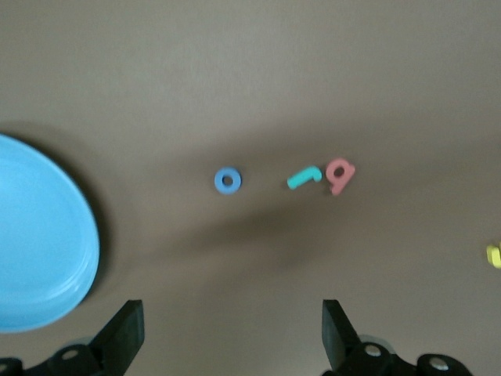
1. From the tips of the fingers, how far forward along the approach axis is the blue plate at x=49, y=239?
~5.2 inches
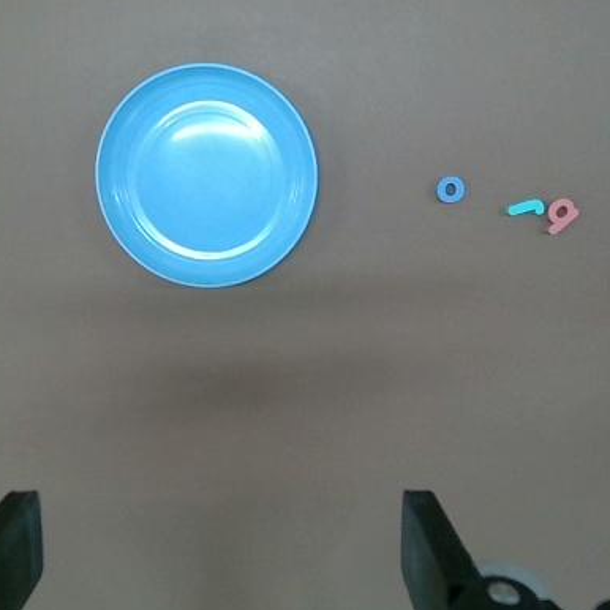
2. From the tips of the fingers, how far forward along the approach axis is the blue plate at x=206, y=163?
~16.1 inches
